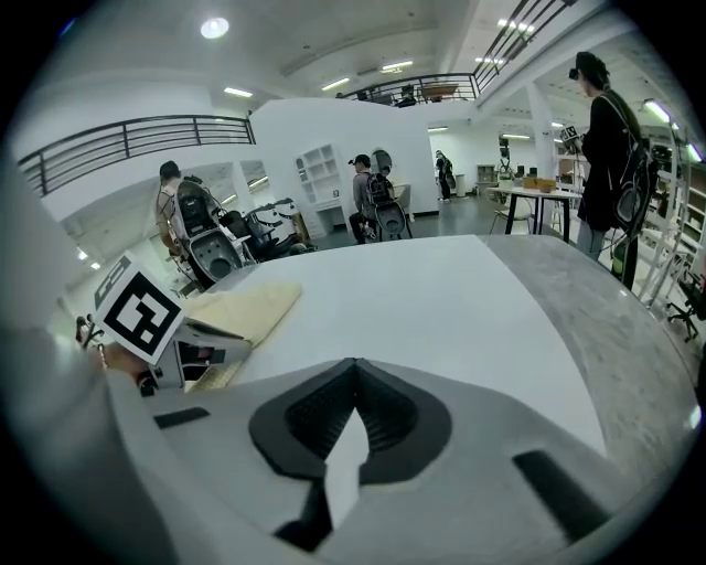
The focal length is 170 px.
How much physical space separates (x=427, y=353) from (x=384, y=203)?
1.961m

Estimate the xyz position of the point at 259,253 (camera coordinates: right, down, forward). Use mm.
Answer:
(-1562, -390, 2514)

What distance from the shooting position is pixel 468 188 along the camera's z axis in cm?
432.5

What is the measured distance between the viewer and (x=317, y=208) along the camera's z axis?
3.390 m

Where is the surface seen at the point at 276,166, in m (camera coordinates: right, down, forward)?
(-1.924, -2.720, 3.430)

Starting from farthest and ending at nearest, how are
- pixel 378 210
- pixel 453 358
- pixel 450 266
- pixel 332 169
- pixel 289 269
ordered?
pixel 332 169 → pixel 378 210 → pixel 289 269 → pixel 450 266 → pixel 453 358

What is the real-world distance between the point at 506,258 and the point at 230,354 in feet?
1.602

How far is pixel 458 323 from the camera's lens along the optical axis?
18.5 cm

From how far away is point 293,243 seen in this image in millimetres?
3569

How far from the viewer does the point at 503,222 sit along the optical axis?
227.6 cm

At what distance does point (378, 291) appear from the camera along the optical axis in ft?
0.925

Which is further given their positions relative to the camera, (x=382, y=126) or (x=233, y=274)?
(x=382, y=126)

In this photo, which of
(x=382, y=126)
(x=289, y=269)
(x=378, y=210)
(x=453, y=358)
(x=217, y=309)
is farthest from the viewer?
(x=382, y=126)

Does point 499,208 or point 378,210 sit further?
point 499,208

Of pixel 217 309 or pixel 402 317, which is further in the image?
pixel 217 309

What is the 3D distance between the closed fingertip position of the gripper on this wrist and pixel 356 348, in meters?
0.097

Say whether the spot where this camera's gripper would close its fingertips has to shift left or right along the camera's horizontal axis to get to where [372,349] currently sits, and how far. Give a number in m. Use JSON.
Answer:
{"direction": "right", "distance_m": 0.028}

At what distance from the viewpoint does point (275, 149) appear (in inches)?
126.67

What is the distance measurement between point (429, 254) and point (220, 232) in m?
1.548

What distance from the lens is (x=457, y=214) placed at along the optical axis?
3.050m

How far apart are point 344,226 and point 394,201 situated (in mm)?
2272

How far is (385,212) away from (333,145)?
2324mm

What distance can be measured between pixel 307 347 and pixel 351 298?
0.110m

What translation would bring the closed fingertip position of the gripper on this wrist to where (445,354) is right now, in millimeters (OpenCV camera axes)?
(105, 31, 52)

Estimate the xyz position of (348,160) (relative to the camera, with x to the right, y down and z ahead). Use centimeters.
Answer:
(-14.2, -242.4, 306.2)

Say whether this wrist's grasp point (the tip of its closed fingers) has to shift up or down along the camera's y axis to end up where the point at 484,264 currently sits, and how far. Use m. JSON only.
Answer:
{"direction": "up", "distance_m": 0.077}

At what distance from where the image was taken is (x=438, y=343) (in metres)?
0.172
